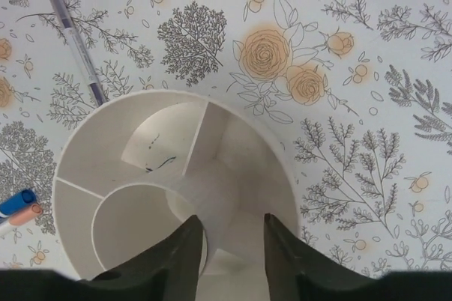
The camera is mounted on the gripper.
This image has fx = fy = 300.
Prompt: If the purple pen @ (73, 37) were slid right in the camera's view with the gripper held still, would the two get closer?
Response: Yes

Prompt: If the blue-capped marker @ (21, 200) were pushed sideways toward the image's middle, would it go right or left?
Response: Right

